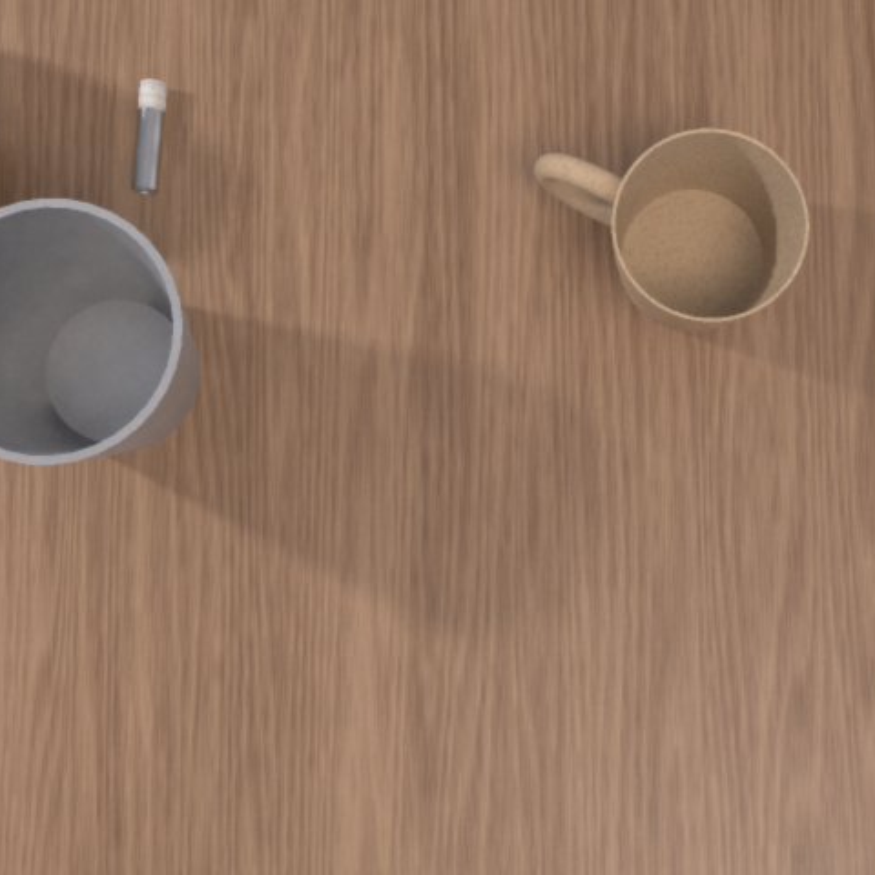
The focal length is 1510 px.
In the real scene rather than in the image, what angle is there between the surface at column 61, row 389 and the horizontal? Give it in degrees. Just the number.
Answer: 0
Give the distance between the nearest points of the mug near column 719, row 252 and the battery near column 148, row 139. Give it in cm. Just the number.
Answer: 14.9
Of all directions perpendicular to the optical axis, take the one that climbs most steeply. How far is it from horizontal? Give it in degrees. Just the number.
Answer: 7
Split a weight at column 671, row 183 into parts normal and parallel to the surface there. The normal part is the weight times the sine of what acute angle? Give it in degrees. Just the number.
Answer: 8
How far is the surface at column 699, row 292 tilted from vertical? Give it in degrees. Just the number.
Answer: 90
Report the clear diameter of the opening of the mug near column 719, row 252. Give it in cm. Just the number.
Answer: 6.8
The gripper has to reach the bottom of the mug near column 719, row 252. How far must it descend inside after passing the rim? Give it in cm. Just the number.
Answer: 5.4
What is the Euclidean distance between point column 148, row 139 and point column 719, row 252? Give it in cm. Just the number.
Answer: 22.8
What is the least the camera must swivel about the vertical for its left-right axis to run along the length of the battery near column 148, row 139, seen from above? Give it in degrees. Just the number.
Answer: 86
